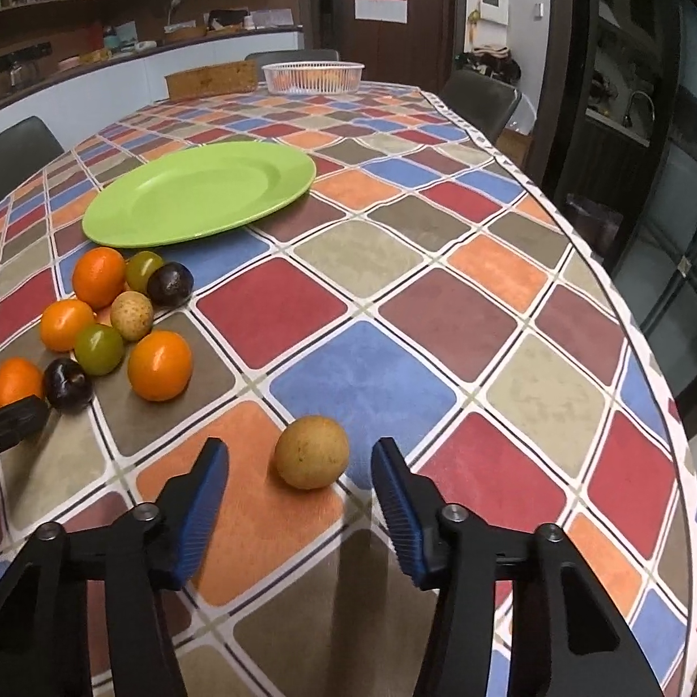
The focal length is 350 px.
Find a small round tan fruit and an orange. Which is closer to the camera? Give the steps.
Small round tan fruit: pixel (311, 450), depth ≈ 11.7 cm
Orange: pixel (160, 363), depth ≈ 14.5 cm
Compare the depths: 11.7 < 14.5
Closer: small round tan fruit
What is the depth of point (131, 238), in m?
0.227
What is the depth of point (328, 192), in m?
0.288
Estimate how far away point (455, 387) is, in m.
0.157
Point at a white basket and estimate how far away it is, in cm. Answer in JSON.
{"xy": [305, 77], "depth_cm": 63.8}
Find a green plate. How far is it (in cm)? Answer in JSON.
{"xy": [208, 189], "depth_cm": 29.6}
